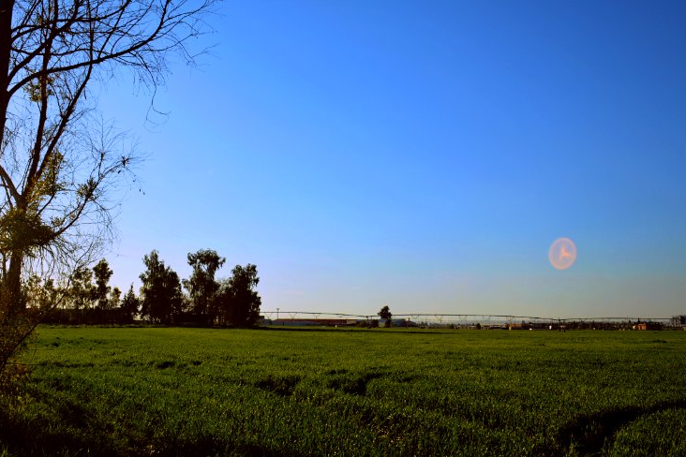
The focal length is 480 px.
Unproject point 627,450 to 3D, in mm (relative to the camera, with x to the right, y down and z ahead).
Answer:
(4696, 3679, 8358)

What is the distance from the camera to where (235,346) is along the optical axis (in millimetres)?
36254

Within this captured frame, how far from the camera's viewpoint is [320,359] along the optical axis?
25309mm

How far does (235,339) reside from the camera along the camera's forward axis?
48.9 m

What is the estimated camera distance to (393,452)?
7792 millimetres

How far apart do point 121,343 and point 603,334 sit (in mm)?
69318

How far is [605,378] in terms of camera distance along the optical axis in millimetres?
17651

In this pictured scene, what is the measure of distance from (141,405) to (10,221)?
5.25m

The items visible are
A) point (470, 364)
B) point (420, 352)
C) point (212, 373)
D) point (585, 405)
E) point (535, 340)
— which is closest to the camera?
point (585, 405)

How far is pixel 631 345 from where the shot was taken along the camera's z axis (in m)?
41.1

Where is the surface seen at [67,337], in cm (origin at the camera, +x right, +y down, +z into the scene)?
(-2739, 1085, 4676)

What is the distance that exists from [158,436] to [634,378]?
16.5 meters

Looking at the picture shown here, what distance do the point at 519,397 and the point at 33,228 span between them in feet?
40.6

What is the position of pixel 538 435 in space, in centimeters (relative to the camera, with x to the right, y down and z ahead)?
(354, 377, 909)

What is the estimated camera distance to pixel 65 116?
11288 millimetres

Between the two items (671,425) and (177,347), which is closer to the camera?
(671,425)

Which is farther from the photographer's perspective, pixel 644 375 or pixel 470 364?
pixel 470 364

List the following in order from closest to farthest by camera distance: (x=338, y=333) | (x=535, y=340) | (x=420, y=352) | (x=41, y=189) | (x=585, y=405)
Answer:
(x=41, y=189)
(x=585, y=405)
(x=420, y=352)
(x=535, y=340)
(x=338, y=333)

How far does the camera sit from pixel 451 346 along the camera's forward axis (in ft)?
129

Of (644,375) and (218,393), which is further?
(644,375)

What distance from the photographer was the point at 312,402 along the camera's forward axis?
12522mm

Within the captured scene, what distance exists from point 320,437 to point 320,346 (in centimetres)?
3071

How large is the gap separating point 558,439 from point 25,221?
36.4 ft
